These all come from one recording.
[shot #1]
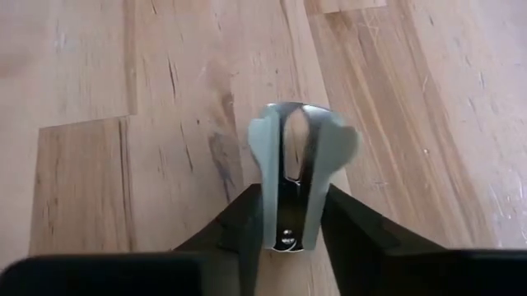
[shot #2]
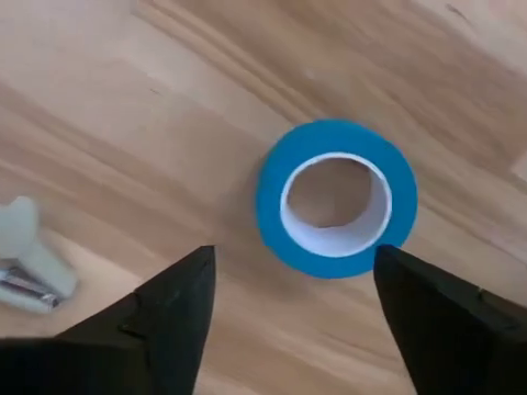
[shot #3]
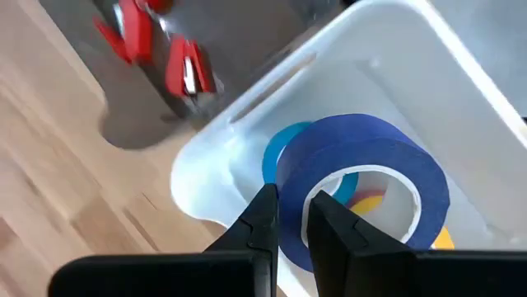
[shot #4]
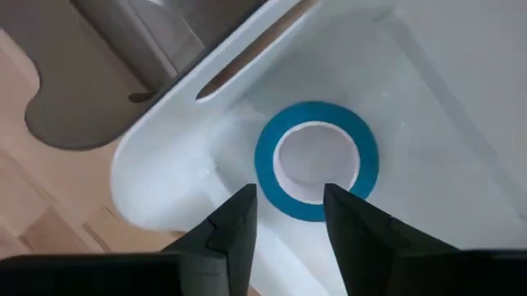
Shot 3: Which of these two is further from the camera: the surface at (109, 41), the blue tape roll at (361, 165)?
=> the surface at (109, 41)
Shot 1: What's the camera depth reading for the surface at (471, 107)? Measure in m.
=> 0.127 metres
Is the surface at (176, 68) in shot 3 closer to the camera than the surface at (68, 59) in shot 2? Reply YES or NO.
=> NO
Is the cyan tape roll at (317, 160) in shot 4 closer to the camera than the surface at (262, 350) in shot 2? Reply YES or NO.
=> YES
